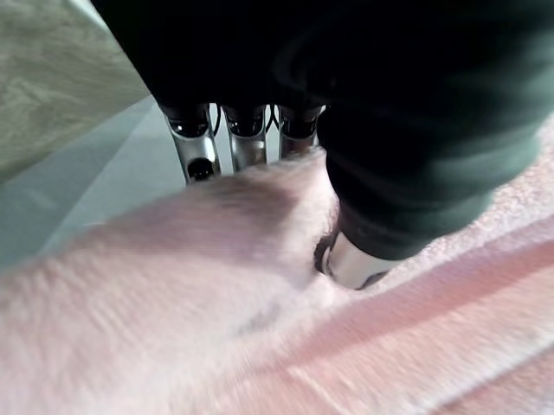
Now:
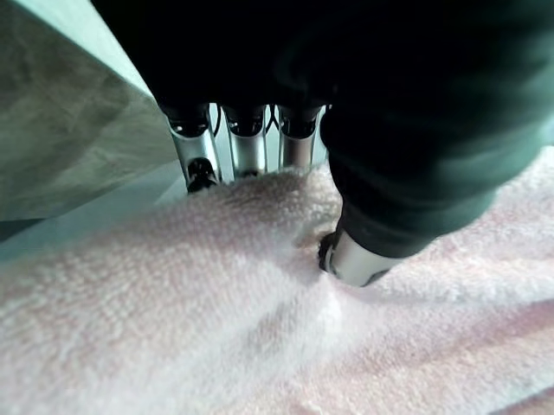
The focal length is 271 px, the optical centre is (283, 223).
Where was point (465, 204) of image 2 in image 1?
on the gripper
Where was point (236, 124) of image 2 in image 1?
on the gripper
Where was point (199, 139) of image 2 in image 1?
on the gripper
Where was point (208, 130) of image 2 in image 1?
on the gripper
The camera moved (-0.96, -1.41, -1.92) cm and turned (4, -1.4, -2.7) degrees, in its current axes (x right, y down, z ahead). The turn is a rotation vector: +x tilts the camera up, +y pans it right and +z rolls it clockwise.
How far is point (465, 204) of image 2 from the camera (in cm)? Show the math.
Same point in image 1: it moves with the camera, so can't triangulate
Depth ≈ 6.0 cm
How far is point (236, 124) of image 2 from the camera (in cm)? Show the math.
Same point in image 1: it moves with the camera, so can't triangulate
Depth ≈ 13.6 cm
